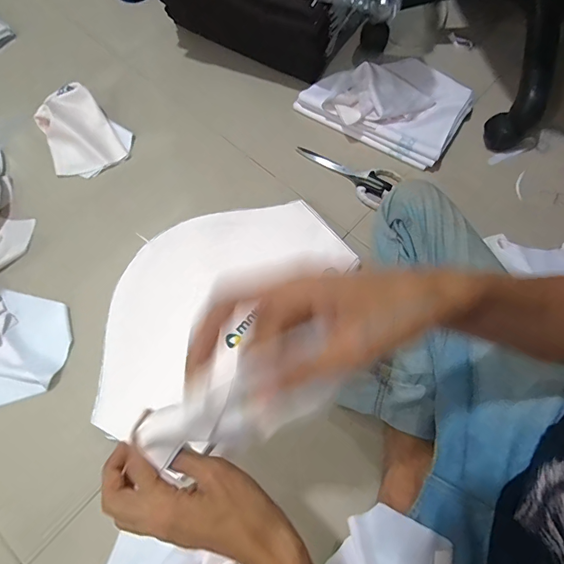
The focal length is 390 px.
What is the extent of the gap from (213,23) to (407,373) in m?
0.707

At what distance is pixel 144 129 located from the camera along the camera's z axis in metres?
0.718

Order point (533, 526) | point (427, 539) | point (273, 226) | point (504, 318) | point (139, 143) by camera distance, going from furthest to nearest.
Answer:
point (139, 143) → point (273, 226) → point (427, 539) → point (533, 526) → point (504, 318)

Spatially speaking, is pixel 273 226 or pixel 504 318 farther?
pixel 273 226

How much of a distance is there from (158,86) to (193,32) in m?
0.157

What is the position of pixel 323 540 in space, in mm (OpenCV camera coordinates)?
(51, 311, 491)

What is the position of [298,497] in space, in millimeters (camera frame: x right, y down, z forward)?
(21, 266, 504)

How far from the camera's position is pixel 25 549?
0.501 metres

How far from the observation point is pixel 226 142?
2.342ft

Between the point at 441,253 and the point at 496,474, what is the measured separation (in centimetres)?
25.3

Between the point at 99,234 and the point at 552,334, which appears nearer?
the point at 552,334

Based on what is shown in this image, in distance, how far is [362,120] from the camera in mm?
670

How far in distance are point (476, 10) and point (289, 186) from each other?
1.741 ft

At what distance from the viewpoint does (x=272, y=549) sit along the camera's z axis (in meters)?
0.292

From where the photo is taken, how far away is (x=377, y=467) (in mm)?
509

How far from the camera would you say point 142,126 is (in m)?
0.721

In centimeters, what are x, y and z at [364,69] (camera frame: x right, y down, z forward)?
(14.9, -38.3, 68.5)

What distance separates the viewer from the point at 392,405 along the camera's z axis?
1.597 feet

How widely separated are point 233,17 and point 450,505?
781mm

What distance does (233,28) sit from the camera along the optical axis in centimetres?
70.4

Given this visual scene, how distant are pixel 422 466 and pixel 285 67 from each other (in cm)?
69.8

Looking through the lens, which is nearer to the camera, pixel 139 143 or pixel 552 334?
pixel 552 334

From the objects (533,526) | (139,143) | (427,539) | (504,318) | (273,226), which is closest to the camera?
(504,318)
